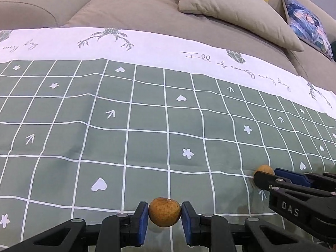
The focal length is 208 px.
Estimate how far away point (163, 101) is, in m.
0.281
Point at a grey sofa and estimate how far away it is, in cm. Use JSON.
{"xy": [138, 8], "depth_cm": 48.3}
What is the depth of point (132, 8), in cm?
47.8
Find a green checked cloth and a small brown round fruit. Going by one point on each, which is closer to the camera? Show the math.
Green checked cloth: at (82, 138), depth ≈ 21.8 cm
Small brown round fruit: at (164, 211), depth ≈ 13.8 cm
Compare the depths: 13.8 < 21.8
Closer: small brown round fruit
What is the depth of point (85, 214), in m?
0.176
